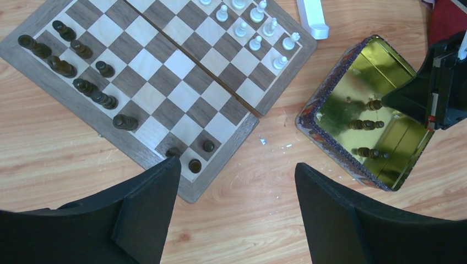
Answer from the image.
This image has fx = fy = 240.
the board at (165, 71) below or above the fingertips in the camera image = above
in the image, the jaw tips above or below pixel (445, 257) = above
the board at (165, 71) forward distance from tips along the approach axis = 171 mm
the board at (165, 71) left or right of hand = left
